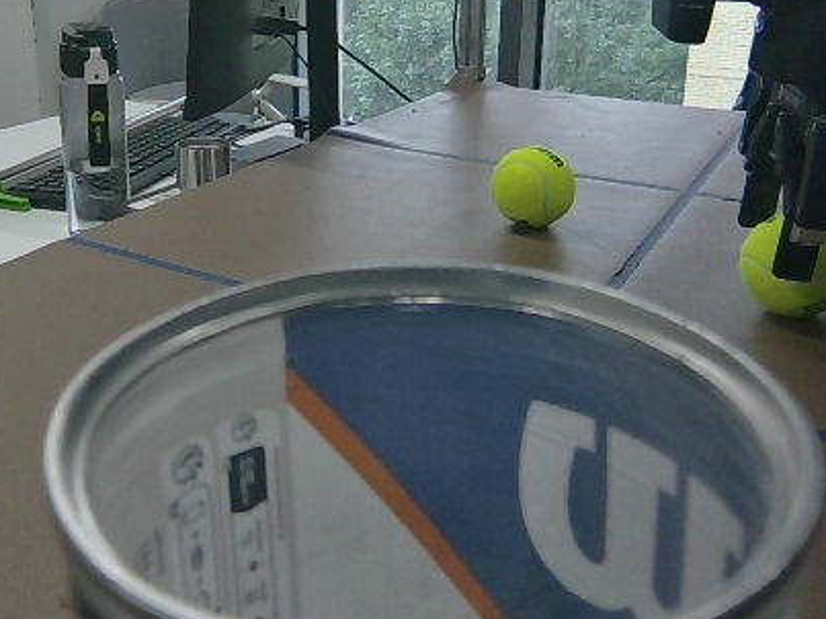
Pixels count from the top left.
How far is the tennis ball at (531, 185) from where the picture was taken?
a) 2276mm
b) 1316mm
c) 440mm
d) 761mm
d)
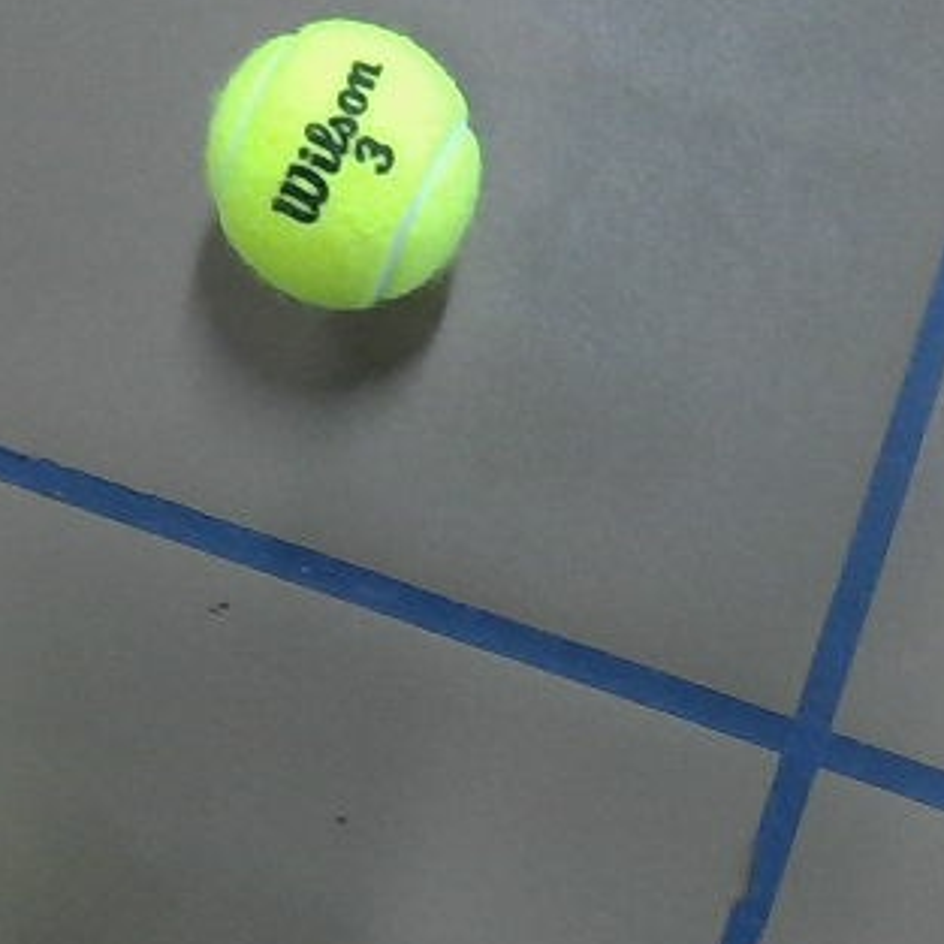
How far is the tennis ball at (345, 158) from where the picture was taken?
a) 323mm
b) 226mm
a)
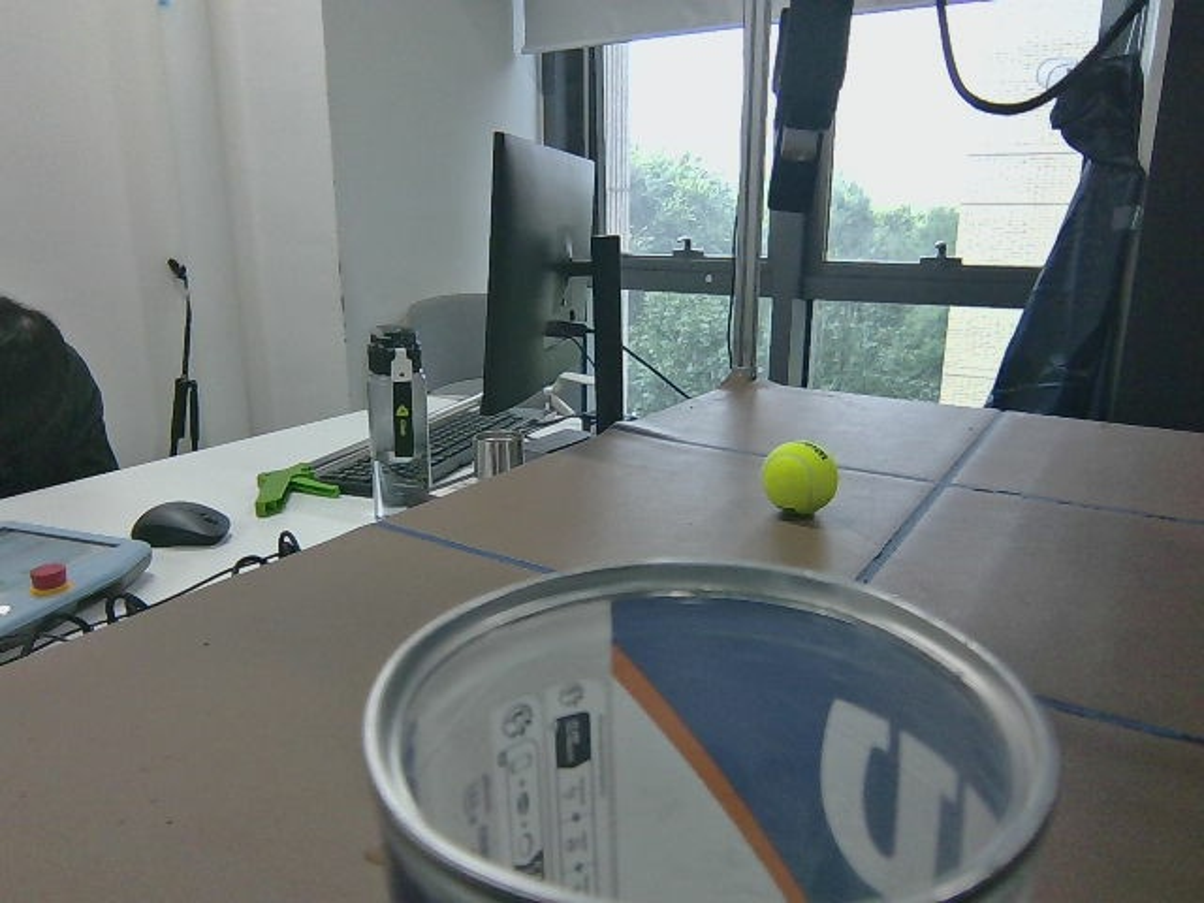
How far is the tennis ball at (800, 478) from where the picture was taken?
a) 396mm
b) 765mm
b)
